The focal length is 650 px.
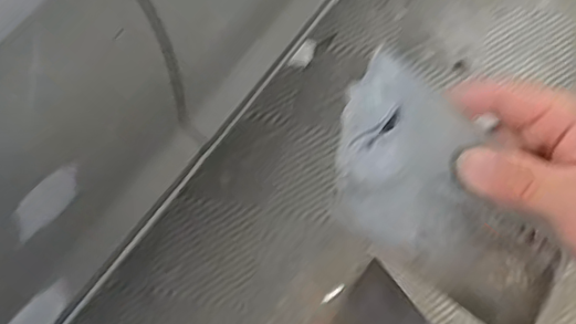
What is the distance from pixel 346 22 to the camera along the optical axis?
1.51 m

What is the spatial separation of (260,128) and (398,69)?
1.09 m

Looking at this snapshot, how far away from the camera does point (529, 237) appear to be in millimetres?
294

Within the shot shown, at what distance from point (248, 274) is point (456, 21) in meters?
0.75

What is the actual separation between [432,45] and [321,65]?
27.0 cm

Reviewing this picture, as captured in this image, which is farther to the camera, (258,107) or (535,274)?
(258,107)

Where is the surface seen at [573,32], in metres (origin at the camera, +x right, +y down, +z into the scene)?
(0.675, -0.306, 1.519)

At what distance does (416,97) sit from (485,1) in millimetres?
1359

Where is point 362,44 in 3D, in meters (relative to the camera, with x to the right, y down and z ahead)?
(0.167, -0.264, 1.465)

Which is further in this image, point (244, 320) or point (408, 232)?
point (244, 320)

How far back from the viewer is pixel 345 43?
4.898 feet

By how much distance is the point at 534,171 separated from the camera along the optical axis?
0.28 metres

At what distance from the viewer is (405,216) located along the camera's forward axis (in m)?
0.28

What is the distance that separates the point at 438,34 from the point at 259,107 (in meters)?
0.46

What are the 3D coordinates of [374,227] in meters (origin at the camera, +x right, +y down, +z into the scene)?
(0.036, 0.027, 0.272)

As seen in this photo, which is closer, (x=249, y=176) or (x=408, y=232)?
(x=408, y=232)

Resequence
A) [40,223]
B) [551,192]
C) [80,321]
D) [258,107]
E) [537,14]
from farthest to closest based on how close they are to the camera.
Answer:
1. [537,14]
2. [258,107]
3. [80,321]
4. [40,223]
5. [551,192]

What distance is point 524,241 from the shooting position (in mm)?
293

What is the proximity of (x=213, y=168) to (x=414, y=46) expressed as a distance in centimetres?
54.0

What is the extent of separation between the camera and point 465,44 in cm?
149.2

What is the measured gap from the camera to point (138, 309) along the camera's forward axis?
126.5cm

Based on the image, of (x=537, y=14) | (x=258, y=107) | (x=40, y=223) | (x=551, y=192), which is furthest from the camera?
(x=537, y=14)

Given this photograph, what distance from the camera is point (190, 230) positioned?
130.4cm
